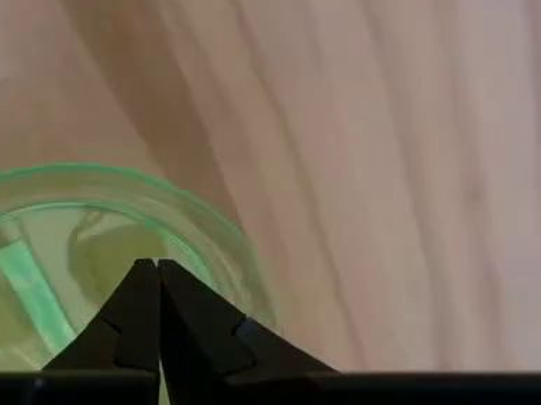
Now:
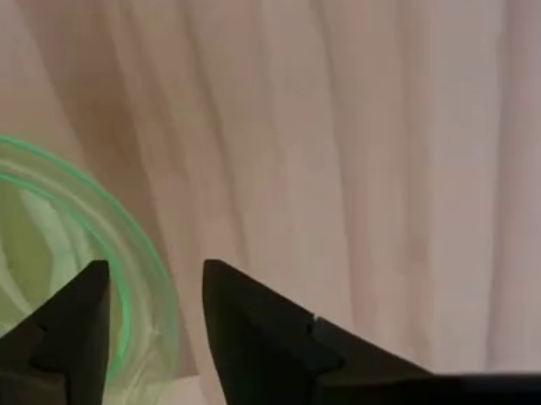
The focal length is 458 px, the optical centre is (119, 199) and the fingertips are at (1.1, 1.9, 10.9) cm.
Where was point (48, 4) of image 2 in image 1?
[106, 25]
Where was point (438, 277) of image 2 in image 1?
[498, 215]
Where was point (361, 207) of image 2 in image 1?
[419, 157]
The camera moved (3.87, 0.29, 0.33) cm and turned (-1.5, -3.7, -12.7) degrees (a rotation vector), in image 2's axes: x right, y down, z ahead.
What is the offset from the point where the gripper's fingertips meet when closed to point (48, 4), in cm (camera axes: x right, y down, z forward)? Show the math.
In image 1: (106, 25)
Lens distortion: small
Without the rotation = (106, 25) rotated by (1.5, 3.7, 12.7) degrees = (176, 15)
Parallax in x = 176 - 48 = 128 px
Pixels from centre = 176 - 119 = 57 px
Depth = (focal length * move right - pixels from centre * move ahead) / parallax = (458 * 3.87 - 57 * 0.33) / 128 = (1772.46 - 18.81) / 128 = 1753.65 / 128 = 13.7 cm
Right of the camera = (x - centre x) * depth / focal length = (48 - 119) * 13.7 / 458 = -2.1 cm
Down from the camera = (y - centre y) * depth / focal length = (4 - 199) * 13.7 / 458 = -5.8 cm
From the fingertips = (right, down, depth) - fingertips = (-2.1, -5.8, 13.7) - (1.1, 1.9, 10.9) = (-3.2, -7.7, 2.8) cm
Would closing now pinch that exact spot? no
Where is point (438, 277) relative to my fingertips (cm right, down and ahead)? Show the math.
In image 1: (498, 215)
Lens distortion: small
Without the rotation = (498, 215) rotated by (1.5, 3.7, 12.7) degrees = (537, 295)
Parallax in x = 537 - 438 = 99 px
Pixels from centre = 537 - 119 = 418 px
Depth = (focal length * move right - pixels from centre * move ahead) / parallax = (458 * 3.87 - 418 * 0.33) / 99 = (1772.46 - 137.94) / 99 = 1634.52 / 99 = 16.5 cm
Right of the camera: about 11.7 cm
Down from the camera: about 2.9 cm
From the fingertips = (right, down, depth) - fingertips = (11.7, 2.9, 16.5) - (1.1, 1.9, 10.9) = (10.6, 1.0, 5.6) cm
Would closing now pinch that exact spot? no
